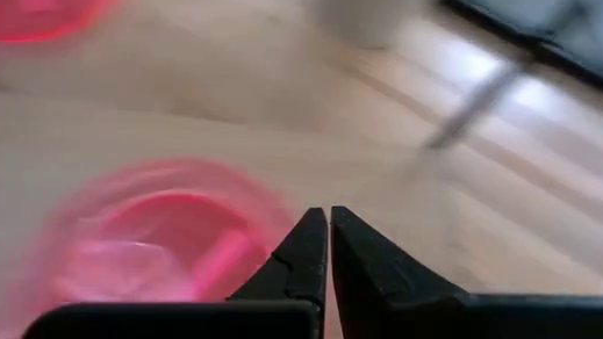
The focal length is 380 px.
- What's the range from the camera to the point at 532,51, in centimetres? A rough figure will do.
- Approximately 38 centimetres.
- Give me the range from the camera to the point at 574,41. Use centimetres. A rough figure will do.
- Approximately 38 centimetres.
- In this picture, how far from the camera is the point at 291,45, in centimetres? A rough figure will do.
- Approximately 34 centimetres.
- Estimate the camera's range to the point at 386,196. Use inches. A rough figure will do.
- Approximately 11 inches.
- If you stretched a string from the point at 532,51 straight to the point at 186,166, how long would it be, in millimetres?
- Approximately 358 millimetres.
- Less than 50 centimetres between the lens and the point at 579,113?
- Yes.
